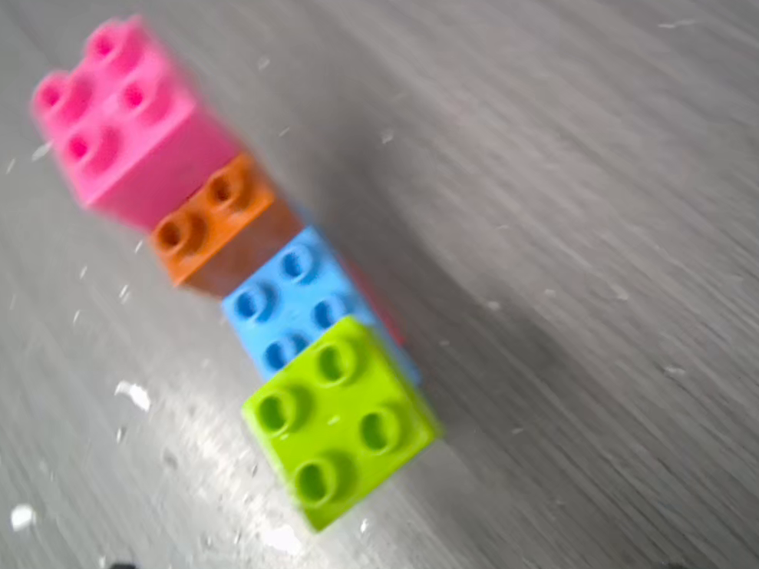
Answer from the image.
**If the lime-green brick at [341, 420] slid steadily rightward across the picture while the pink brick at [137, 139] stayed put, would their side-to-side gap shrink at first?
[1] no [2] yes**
1

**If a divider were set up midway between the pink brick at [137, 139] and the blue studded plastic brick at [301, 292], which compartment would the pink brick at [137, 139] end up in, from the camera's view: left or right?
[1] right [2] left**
2

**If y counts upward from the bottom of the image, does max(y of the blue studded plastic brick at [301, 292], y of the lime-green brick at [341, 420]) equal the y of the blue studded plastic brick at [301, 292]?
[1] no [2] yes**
2

